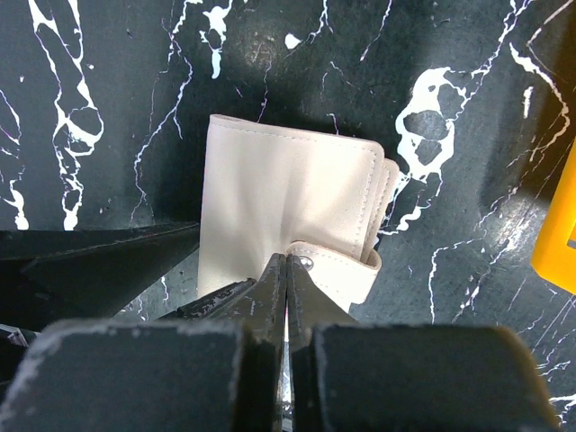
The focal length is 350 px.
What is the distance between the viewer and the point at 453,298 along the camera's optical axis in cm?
16.8

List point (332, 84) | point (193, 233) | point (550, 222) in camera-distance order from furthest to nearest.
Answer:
point (193, 233), point (332, 84), point (550, 222)

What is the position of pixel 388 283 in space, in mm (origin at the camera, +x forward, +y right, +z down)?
(172, 47, 31)

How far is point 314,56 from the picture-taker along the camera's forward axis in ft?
0.45

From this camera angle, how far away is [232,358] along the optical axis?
1.33 inches

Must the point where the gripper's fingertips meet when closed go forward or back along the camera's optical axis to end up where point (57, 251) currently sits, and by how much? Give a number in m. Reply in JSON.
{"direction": "back", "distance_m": 0.027}

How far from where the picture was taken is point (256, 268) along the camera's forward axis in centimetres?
16.7

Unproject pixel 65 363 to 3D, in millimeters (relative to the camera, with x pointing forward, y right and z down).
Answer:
(32, -21, 13)

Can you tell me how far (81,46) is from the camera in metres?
0.15

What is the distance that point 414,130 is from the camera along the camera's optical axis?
14.1cm

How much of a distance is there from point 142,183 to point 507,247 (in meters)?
0.17

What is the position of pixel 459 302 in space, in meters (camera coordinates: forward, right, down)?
(0.168, 0.081, 0.040)

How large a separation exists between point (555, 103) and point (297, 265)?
11.1cm

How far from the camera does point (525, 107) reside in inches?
5.11

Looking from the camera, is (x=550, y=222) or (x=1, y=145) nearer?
(x=550, y=222)

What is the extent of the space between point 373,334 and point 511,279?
155 mm

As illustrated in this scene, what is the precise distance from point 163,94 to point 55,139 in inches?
2.64

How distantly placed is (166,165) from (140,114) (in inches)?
0.99

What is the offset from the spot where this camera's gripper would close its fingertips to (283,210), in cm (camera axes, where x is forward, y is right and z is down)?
(0.3, -0.2, -2.4)

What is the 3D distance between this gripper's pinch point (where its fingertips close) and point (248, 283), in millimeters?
22

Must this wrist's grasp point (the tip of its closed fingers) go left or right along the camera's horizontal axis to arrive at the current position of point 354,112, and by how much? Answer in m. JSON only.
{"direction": "right", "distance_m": 0.027}

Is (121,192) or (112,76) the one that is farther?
(121,192)

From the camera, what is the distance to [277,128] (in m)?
0.14

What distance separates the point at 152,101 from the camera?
157 mm

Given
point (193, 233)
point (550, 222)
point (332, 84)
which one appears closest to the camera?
point (550, 222)

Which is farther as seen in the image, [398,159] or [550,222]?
[398,159]

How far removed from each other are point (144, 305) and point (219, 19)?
0.16 m
